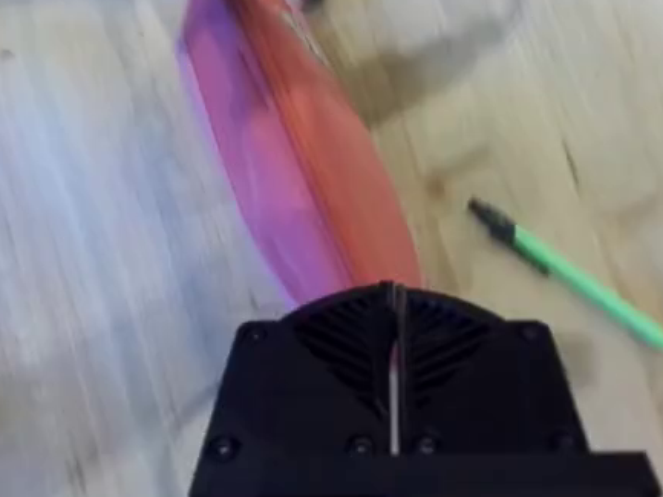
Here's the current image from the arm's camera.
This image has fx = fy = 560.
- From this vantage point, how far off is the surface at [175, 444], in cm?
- 34.3cm
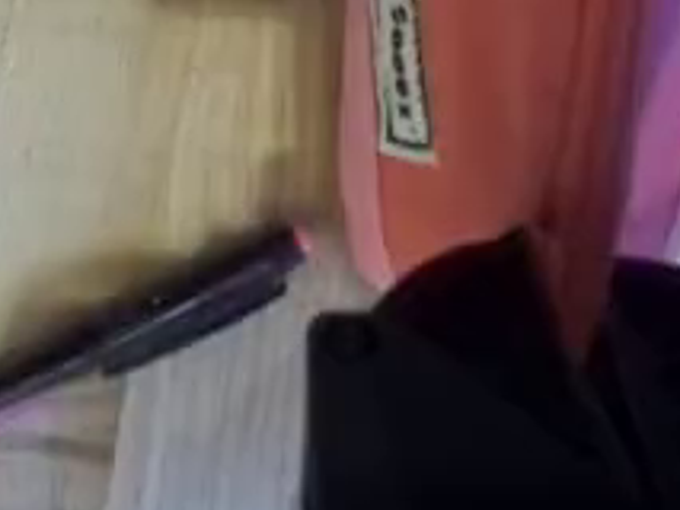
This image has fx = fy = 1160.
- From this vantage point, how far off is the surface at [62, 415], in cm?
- 27.6cm
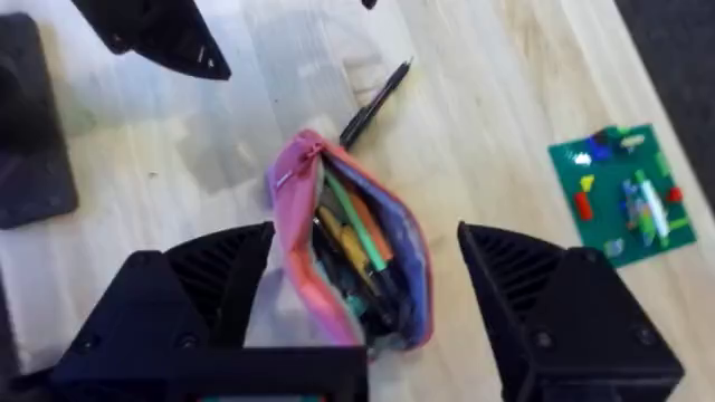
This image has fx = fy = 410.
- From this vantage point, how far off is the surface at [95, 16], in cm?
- 16.6cm
